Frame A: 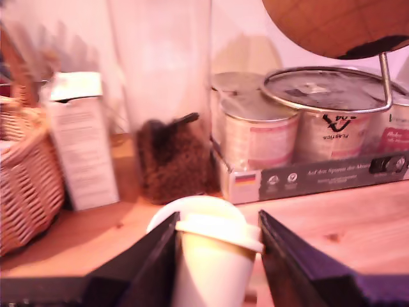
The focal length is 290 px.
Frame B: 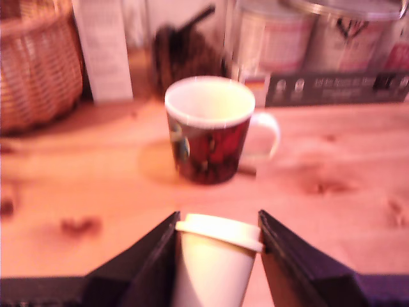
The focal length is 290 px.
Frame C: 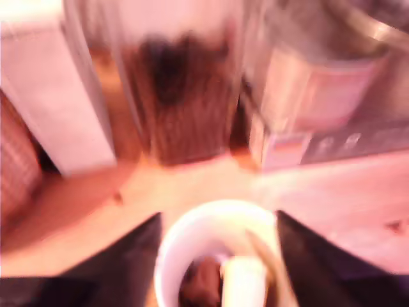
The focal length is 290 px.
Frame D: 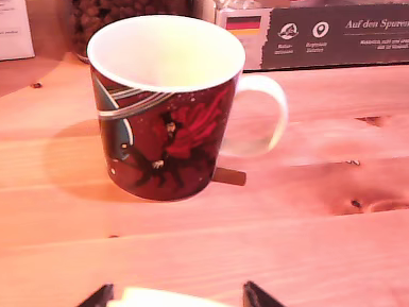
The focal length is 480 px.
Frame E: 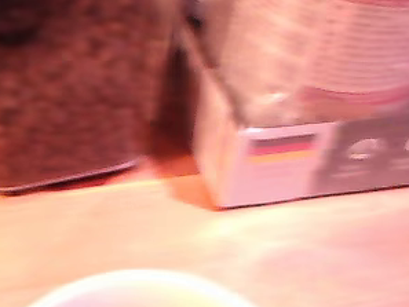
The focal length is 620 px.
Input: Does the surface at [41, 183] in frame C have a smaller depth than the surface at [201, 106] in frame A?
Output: Yep.
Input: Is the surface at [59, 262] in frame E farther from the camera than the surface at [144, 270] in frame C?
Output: Yep.
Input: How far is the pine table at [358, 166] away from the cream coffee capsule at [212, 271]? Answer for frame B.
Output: 286 millimetres.
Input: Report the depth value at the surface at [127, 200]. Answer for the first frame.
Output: 390 millimetres.
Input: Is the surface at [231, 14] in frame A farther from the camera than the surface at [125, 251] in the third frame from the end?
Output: Yep.
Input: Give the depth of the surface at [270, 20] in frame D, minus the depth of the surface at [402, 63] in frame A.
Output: -175 millimetres.
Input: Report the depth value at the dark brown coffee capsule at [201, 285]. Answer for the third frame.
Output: 185 millimetres.
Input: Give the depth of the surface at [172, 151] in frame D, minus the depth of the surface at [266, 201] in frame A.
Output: -128 millimetres.
